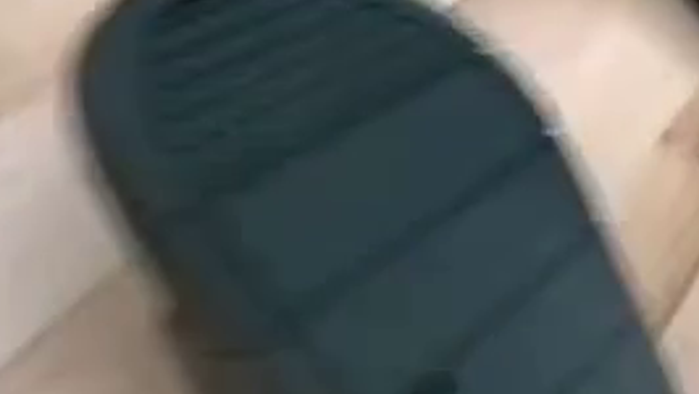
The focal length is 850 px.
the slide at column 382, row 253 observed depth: 163 mm.
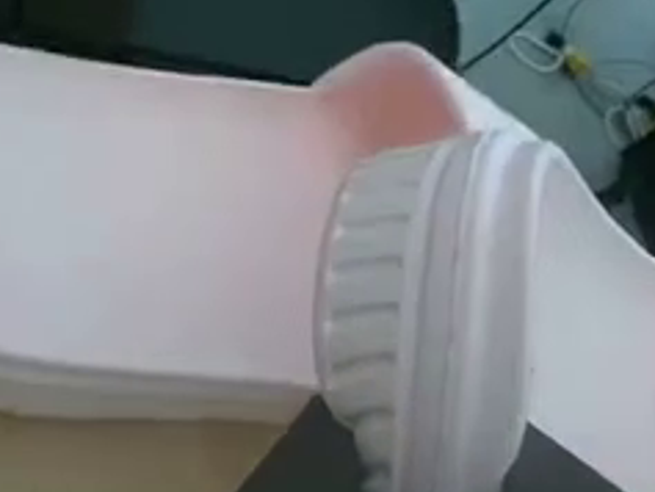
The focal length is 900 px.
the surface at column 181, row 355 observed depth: 185 mm.
